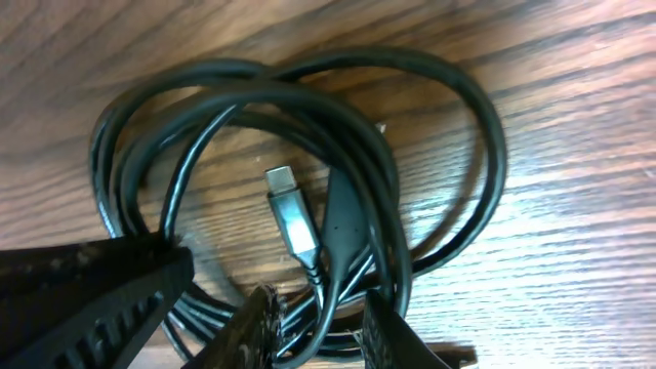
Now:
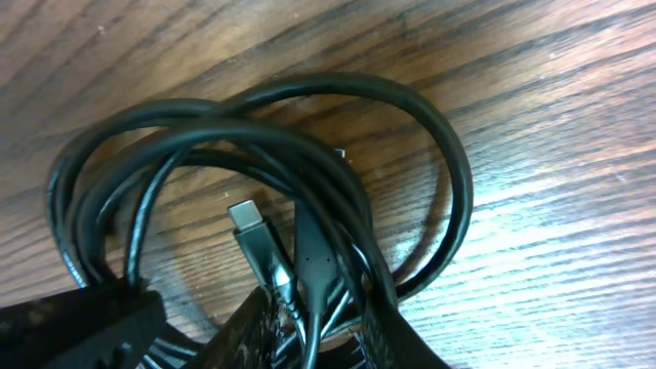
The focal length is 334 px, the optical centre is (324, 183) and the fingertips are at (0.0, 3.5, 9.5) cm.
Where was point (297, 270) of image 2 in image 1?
[323, 238]
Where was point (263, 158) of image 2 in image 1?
[307, 124]
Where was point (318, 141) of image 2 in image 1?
[359, 113]
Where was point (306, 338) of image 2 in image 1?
[324, 303]
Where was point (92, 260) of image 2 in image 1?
[130, 212]
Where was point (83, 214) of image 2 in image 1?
[128, 165]
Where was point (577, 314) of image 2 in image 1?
[585, 302]
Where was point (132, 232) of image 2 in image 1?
[173, 186]
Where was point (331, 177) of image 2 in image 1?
[368, 149]
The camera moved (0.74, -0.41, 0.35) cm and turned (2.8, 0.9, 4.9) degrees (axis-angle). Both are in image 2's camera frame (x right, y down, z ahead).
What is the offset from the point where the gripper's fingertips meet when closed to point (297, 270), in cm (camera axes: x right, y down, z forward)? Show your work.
Match in image 1: (323, 238)
Lens distortion: small
Corrected for the turn = (323, 238) rotated by (-2.8, -0.9, -4.9) degrees = (323, 255)
Shift in x = 323 - 297 = 26 px
Pixels from centre = 323 - 324 = -1 px
Depth = (focal length * move right - pixels from centre * move ahead) / shift = (334 * 0.74 - (-1) * 0.35) / 26 = (247.16 - (-0.35)) / 26 = 247.51 / 26 = 9.5 cm
Right of the camera = (x - centre x) * depth / focal length = (297 - 324) * 9.5 / 334 = -0.8 cm
Down from the camera = (y - centre y) * depth / focal length = (270 - 183) * 9.5 / 334 = 2.5 cm
Offset = (right, down, depth) - fingertips = (-0.8, 2.5, 9.5) - (0.0, 3.5, 9.5) = (-0.8, -1.0, 0.0) cm
Would closing now pinch that exact spot? yes
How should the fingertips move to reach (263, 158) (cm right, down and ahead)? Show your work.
Match in image 1: (307, 124)
Lens distortion: small
Corrected for the turn = (307, 124) rotated by (-2.8, -0.9, -4.9) degrees = (298, 143)
Shift in x = 298 - 263 = 35 px
Pixels from centre = 298 - 324 = -26 px
Depth = (focal length * move right - pixels from centre * move ahead) / shift = (334 * 0.74 - (-26) * 0.35) / 35 = (247.16 - (-9.1)) / 35 = 256.26 / 35 = 7.3 cm
Right of the camera = (x - centre x) * depth / focal length = (263 - 324) * 7.3 / 334 = -1.3 cm
Down from the camera = (y - centre y) * depth / focal length = (158 - 183) * 7.3 / 334 = -0.5 cm
Offset = (right, down, depth) - fingertips = (-1.3, -0.5, 7.3) - (0.0, 3.5, 9.5) = (-1.3, -4.0, -2.2) cm
Would closing now pinch that exact spot? no
